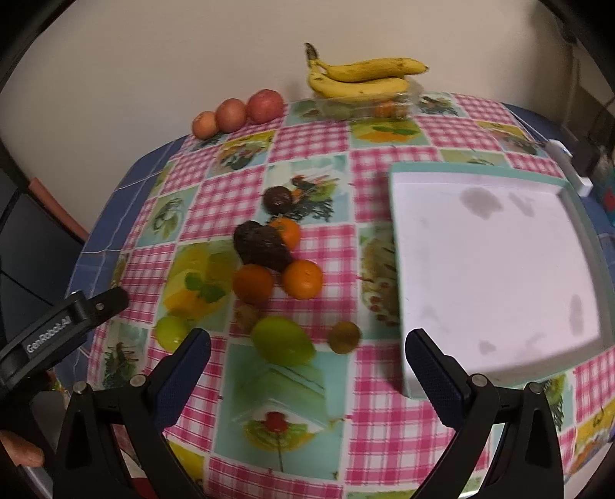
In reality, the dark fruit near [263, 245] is 3.7cm wide.
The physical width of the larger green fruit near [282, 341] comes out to 4.9cm.
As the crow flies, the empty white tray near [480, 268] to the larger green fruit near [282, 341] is 19.1cm.
